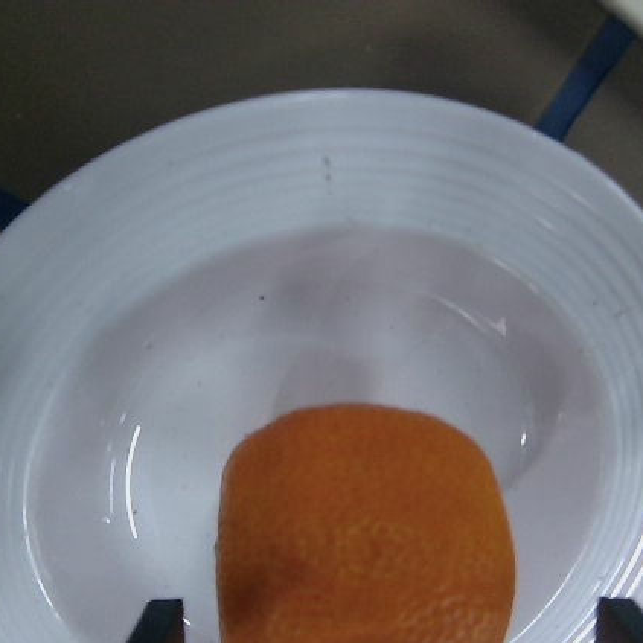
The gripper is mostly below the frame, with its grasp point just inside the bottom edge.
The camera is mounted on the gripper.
* **wrist image vertical delta from the gripper's centerline to the plate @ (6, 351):** 6 centimeters up
* **the plate L/R of the jaws:** left
* **Vertical TCP aim correction toward the orange (wrist cam):** up
